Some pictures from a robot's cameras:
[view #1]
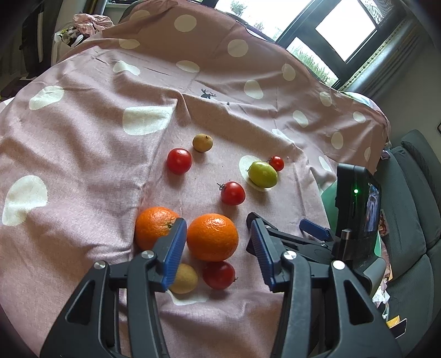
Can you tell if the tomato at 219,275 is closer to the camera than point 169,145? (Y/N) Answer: Y.
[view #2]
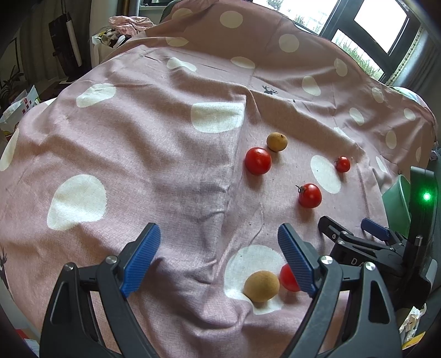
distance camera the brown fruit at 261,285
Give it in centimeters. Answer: Estimated at 10.4 cm.
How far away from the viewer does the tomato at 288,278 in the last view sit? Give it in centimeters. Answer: Approximately 11.4 cm.
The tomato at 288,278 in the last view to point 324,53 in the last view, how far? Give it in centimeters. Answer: Looks like 61.5 cm.
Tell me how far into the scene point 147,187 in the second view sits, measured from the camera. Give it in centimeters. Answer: The depth is 14.3 cm.
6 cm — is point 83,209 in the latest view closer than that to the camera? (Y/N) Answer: N.
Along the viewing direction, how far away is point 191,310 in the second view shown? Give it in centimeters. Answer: About 7.7 cm from the camera.
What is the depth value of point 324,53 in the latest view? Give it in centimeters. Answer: 35.2 cm or so.
